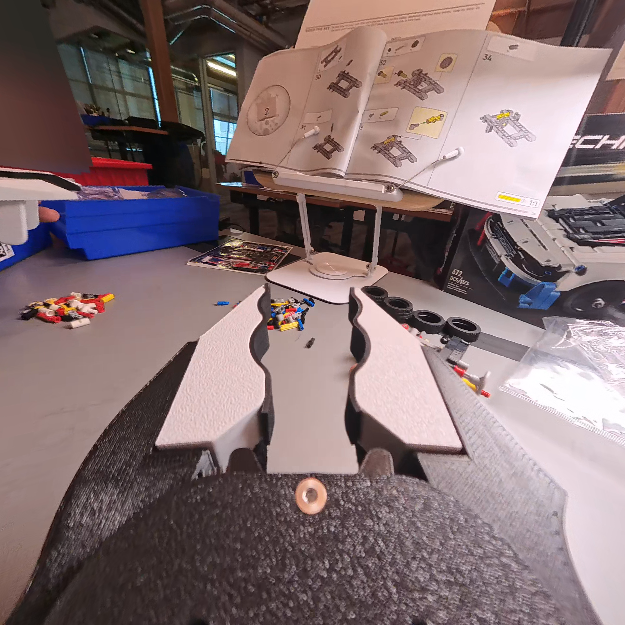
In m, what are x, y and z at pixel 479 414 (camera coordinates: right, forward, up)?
(0.044, 0.069, -0.027)

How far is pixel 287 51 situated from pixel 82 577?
62.2 centimetres

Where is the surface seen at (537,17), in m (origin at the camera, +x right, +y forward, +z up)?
(3.414, 3.971, 4.464)

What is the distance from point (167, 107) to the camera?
369.6cm

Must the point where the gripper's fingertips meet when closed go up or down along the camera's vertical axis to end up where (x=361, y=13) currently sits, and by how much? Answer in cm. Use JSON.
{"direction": "up", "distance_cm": 43.2}

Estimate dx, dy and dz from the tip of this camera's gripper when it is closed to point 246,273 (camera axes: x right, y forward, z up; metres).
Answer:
(-0.122, 0.329, 0.056)

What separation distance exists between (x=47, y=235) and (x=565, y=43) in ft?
4.879

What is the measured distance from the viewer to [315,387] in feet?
0.823

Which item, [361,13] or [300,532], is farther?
[361,13]

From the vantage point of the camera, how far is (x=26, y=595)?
42 millimetres

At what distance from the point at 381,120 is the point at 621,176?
0.283 m

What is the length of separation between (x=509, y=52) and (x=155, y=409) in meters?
0.492

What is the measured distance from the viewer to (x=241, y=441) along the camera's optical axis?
0.222 feet

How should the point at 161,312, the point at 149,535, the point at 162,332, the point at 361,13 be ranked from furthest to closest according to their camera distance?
the point at 361,13 > the point at 161,312 > the point at 162,332 > the point at 149,535

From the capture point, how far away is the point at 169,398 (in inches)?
2.87

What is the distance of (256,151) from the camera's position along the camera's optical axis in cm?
44.9

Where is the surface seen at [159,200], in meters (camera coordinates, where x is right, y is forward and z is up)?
(-0.297, 0.508, 0.217)

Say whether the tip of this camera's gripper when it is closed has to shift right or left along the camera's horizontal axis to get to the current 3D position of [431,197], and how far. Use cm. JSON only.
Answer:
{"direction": "right", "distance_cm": 15.7}

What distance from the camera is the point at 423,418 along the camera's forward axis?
6.8 cm

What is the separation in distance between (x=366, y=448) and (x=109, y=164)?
94.5cm

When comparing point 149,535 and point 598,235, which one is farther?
point 598,235

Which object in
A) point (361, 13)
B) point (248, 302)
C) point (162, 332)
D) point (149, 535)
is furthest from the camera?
point (361, 13)

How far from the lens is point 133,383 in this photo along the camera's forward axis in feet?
0.778

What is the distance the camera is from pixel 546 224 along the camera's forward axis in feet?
1.157

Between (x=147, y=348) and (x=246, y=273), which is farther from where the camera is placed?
(x=246, y=273)

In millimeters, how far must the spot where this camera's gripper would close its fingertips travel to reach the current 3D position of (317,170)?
315

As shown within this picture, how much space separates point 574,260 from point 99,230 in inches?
28.78
